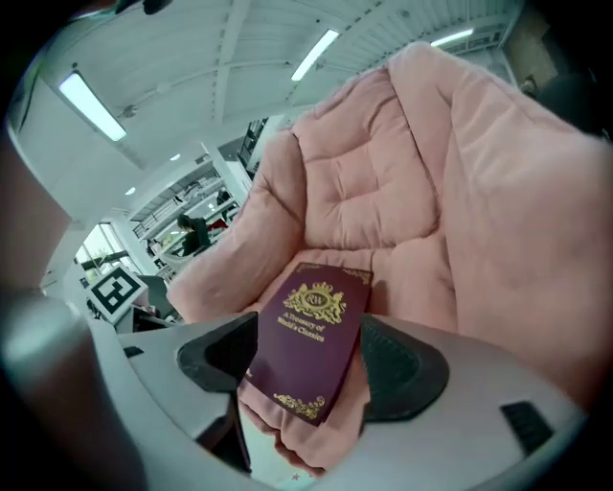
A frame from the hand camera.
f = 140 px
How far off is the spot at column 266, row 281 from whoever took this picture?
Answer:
About 333 mm.
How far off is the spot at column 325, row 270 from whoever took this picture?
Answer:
About 252 mm.
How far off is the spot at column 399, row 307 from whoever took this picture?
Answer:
About 171 mm.
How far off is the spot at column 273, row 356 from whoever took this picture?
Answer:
About 164 mm.
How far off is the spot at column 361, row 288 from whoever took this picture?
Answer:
About 207 mm.
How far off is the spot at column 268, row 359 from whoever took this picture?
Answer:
About 162 mm.
